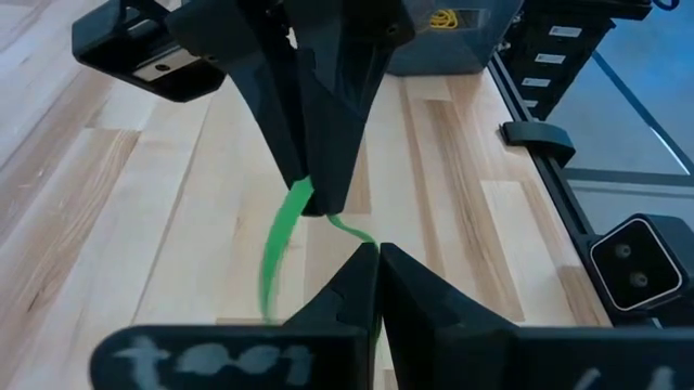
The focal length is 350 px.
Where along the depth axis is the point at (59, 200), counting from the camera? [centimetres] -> 22.8cm
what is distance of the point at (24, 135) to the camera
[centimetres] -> 26.0cm
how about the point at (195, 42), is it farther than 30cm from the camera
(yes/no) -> no
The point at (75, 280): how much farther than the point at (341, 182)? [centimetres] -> 8.0cm
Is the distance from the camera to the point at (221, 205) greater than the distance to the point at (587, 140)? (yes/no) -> no
